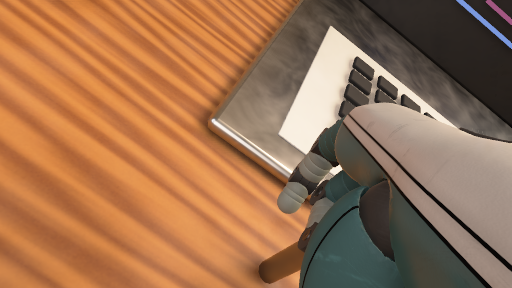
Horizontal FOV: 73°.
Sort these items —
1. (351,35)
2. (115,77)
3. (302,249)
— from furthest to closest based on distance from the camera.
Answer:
(351,35)
(115,77)
(302,249)

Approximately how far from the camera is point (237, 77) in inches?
16.77

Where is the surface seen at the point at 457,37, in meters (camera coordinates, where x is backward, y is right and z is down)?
(-0.748, 0.439, -0.232)

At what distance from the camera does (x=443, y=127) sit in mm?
93

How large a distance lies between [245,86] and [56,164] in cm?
21.0

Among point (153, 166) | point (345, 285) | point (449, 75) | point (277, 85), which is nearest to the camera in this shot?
point (345, 285)

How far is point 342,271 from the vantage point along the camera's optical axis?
8.7 cm

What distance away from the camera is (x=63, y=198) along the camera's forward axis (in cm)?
24.9

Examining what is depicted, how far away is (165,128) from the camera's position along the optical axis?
0.328m

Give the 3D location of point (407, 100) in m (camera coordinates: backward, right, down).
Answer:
(-0.570, 0.251, -0.072)

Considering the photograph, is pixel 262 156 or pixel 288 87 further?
pixel 288 87

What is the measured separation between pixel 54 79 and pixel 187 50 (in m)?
0.153

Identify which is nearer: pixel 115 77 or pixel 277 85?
pixel 115 77

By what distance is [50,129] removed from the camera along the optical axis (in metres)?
0.271

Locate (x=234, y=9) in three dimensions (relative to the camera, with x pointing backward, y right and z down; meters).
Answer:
(-0.509, -0.032, -0.199)

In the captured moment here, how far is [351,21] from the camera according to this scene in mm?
670

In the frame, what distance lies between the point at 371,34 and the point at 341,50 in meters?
0.161

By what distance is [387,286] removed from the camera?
83mm

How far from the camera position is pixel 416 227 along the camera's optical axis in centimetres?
6.7

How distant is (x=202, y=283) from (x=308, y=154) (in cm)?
14.6

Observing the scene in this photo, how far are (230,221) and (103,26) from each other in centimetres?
24.1

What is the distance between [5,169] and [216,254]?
0.166m

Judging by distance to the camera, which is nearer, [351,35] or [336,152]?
[336,152]
